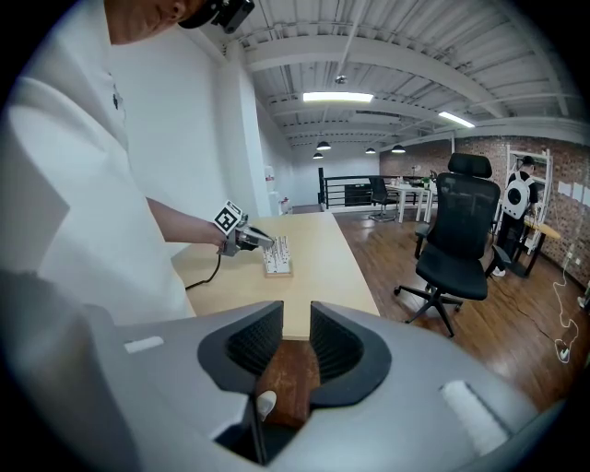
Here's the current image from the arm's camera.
Please tell me the depth of the spot at (x=258, y=344) as seen from the camera.
Answer:
7.6 centimetres
How far from the camera would you say the spot at (x=252, y=281) is?
Answer:
45.5 centimetres
Tell me how far into the scene the spot at (x=401, y=181) sits, measured from the camera.
Answer:
249.4 centimetres
Depth to the spot at (x=266, y=257), please.
Answer:
45.7 centimetres
Verify: the spot at (x=216, y=148) has smaller depth from the camera than the spot at (x=202, y=142).
Answer:
no
